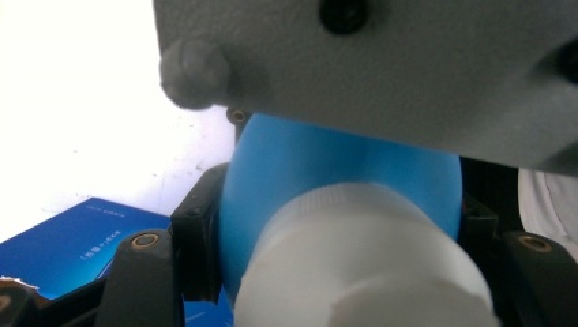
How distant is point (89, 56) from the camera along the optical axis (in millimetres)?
336

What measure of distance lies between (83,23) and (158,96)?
10.9 cm

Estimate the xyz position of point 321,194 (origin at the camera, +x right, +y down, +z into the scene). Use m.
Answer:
(0.008, 0.007, 0.071)

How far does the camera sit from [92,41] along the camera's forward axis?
0.331 meters

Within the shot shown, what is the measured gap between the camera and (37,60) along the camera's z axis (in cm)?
33.9

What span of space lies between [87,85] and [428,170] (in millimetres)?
392

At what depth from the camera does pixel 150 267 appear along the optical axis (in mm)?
70

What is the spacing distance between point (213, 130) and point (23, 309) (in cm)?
30.3

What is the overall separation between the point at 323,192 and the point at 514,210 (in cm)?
47.3

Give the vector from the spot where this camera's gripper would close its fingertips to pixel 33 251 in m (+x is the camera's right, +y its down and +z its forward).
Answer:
(-0.243, 0.072, 0.154)

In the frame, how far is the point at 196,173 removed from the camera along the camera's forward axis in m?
0.370

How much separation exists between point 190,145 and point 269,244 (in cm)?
32.2

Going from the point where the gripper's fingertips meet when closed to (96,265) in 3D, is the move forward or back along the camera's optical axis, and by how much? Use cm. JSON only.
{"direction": "forward", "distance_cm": 15.9}

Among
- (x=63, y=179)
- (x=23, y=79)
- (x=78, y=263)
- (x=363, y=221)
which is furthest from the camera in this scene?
(x=63, y=179)

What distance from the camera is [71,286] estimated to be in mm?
243

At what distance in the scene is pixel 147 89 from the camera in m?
0.343

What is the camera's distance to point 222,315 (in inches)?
10.06

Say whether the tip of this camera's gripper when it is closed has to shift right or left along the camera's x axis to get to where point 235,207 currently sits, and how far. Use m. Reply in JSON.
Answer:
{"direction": "left", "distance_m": 0.026}

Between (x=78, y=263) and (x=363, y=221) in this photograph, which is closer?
(x=363, y=221)

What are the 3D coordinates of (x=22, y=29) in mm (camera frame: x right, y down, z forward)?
(-299, -151, 330)

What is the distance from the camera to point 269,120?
0.084m

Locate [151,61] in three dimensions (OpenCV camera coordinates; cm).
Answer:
(-15.6, -11.6, 33.5)

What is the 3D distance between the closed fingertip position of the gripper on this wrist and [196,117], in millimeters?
273

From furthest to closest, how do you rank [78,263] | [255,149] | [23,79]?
[23,79]
[78,263]
[255,149]

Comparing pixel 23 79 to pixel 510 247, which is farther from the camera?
pixel 23 79

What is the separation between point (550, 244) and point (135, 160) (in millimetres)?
391

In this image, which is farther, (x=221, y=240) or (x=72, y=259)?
(x=72, y=259)
